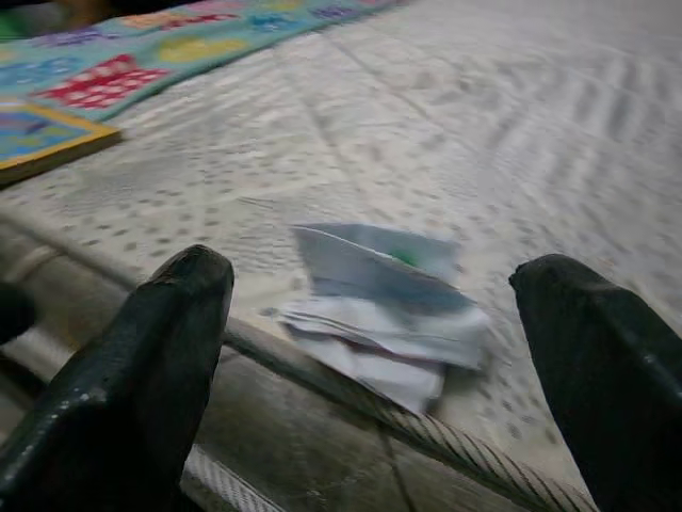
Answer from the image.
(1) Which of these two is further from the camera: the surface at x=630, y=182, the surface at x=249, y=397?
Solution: the surface at x=630, y=182
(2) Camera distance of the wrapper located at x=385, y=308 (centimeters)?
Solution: 18.0 centimetres
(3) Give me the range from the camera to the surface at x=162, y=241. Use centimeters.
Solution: 26.8 centimetres
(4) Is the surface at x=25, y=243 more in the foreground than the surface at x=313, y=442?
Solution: no
